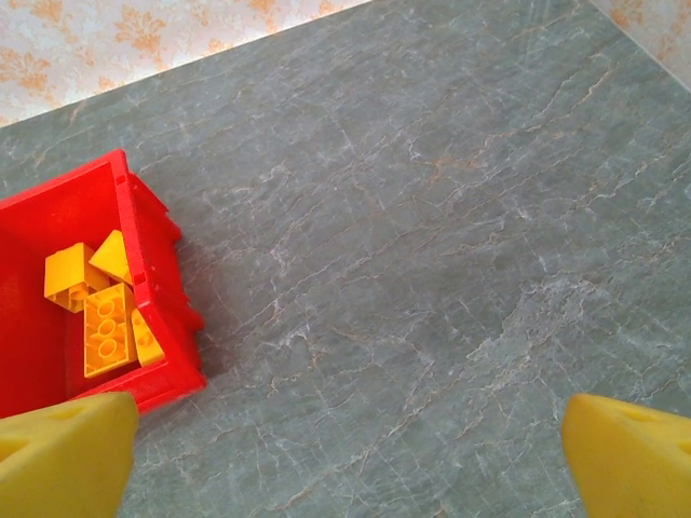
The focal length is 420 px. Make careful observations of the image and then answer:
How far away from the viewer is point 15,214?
30.7 cm

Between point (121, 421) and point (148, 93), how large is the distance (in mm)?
480

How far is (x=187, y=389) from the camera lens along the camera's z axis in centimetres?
26.0

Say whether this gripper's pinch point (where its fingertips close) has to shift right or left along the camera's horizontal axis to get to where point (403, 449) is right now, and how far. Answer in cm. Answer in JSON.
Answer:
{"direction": "right", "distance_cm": 3.1}

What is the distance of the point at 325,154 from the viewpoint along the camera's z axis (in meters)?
0.376

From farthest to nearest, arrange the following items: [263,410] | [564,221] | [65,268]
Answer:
1. [65,268]
2. [564,221]
3. [263,410]

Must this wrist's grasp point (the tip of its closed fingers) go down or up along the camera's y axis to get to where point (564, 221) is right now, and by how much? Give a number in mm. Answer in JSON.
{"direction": "up", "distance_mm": 59}

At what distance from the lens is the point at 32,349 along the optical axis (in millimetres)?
289

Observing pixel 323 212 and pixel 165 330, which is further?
pixel 323 212

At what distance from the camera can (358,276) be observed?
31.0 cm

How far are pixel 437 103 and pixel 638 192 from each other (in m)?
0.178

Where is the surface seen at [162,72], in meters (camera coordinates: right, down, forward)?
(-0.220, -0.214, 0.491)

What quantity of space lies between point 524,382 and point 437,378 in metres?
0.051

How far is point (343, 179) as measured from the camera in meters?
0.358

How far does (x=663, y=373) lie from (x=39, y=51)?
649mm

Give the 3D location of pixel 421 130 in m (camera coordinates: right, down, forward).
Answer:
(0.063, -0.110, 0.370)

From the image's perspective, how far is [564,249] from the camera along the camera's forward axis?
0.954 feet

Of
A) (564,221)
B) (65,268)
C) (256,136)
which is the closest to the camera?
(564,221)

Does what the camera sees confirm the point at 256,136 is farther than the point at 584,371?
Yes

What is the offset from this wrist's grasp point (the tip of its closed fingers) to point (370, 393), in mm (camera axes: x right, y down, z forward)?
(13, 52, 174)

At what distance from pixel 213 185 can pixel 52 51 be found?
284 mm

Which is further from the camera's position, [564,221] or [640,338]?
[564,221]

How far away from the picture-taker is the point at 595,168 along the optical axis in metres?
0.318

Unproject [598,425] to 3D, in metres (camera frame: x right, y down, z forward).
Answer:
(0.049, 0.033, 0.082)

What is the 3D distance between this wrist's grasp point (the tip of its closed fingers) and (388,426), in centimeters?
17.8

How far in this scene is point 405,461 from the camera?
0.245 m

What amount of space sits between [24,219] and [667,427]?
38.8cm
